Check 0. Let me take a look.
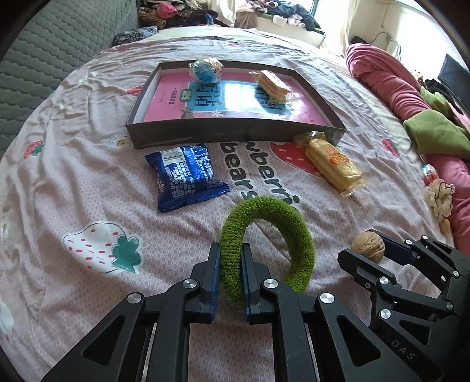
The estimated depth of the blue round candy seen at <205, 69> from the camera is 24.2 centimetres.
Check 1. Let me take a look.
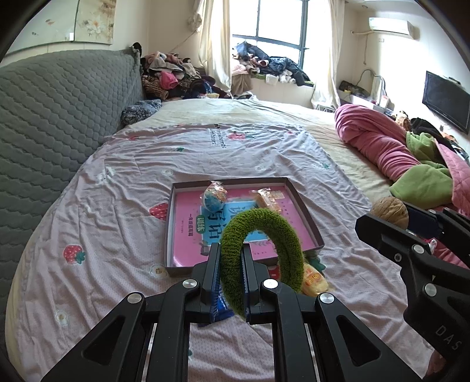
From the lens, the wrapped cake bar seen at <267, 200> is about 40.9 centimetres away.
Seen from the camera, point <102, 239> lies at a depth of 32.4 centimetres.
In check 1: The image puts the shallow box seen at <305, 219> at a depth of 39.4 centimetres.
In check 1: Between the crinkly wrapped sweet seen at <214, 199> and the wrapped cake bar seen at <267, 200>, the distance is 12.0 centimetres.
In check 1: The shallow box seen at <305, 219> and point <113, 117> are 112.2 centimetres apart.
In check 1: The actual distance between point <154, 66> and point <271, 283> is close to 201.8 centimetres.
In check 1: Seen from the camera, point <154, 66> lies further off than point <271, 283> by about 123.9 centimetres.
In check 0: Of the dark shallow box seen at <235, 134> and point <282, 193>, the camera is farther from the dark shallow box seen at <235, 134>.
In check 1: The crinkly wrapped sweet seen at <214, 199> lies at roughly 38.3 centimetres from the camera.
